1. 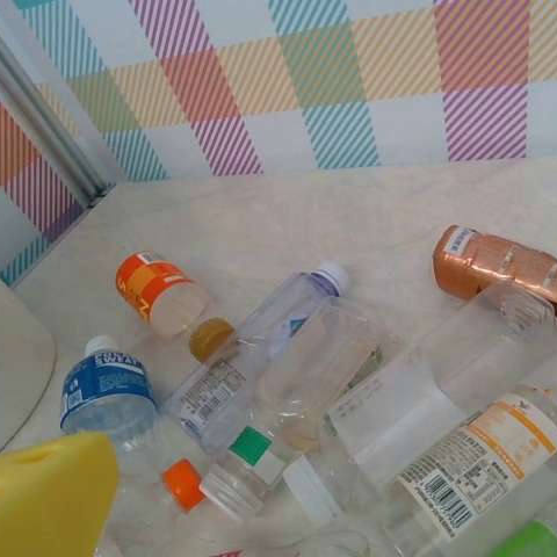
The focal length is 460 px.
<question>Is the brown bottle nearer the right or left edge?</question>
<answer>right</answer>
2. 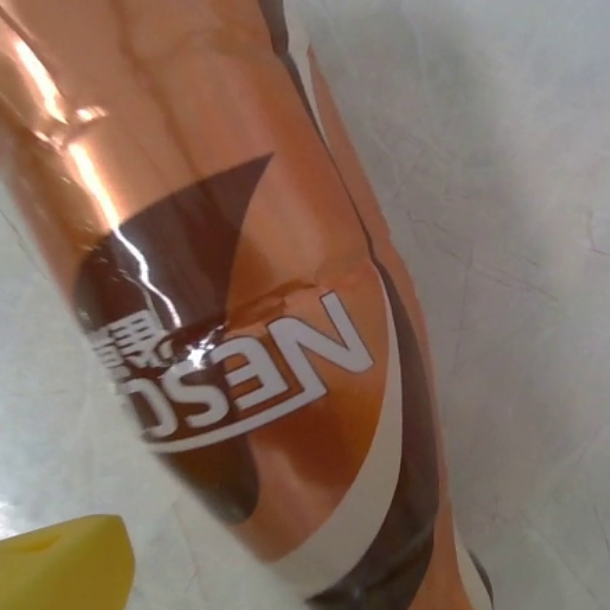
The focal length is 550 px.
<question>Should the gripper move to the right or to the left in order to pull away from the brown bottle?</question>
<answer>right</answer>
